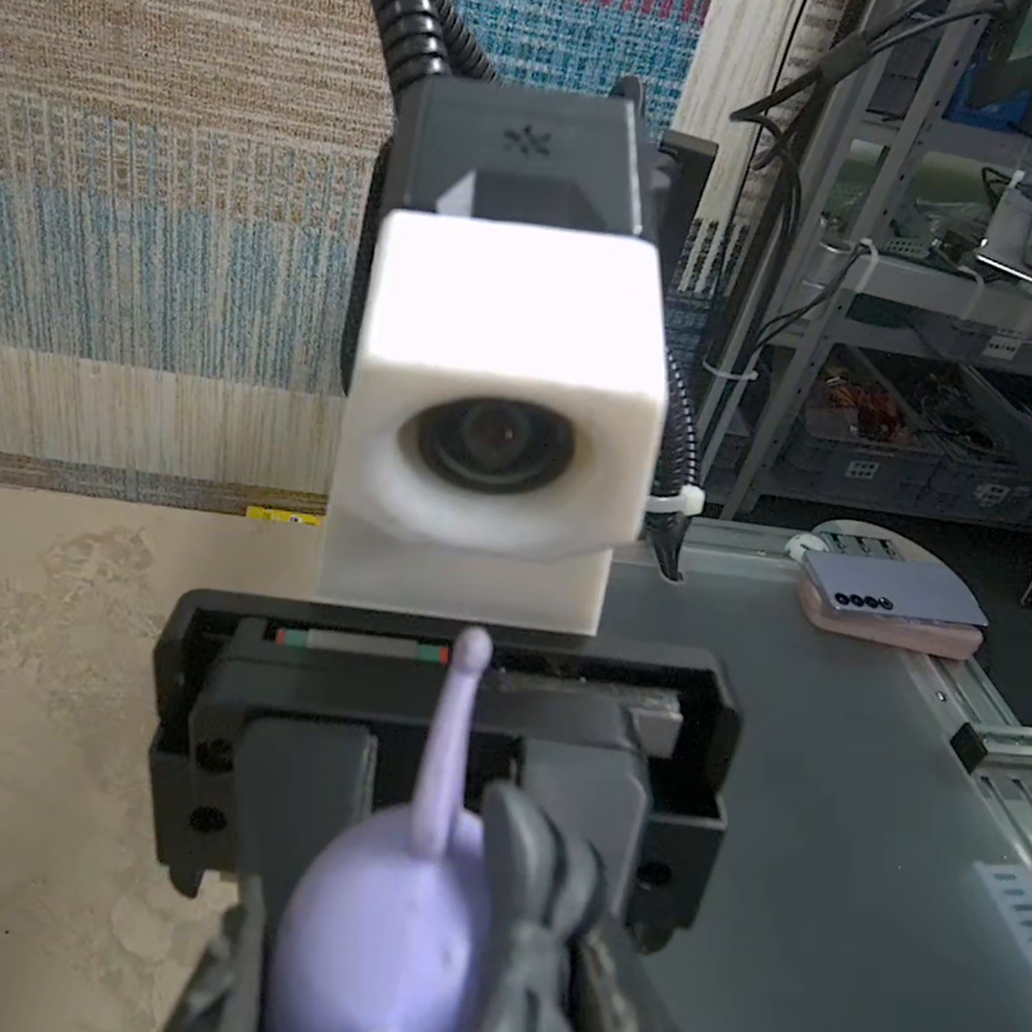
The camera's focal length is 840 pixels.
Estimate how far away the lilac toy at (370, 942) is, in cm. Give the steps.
True span ≈ 2.1 cm
Endpoints: (275, 947), (483, 937)
Apparent span = sqrt((483 - 275)^2 + (947 - 937)^2) = 208 px
Depth = focal length * true span / apparent span = 840 * 2.1 / 208 = 8.5 cm
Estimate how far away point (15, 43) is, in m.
0.60
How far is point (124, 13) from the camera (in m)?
0.59
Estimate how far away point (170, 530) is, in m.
0.75
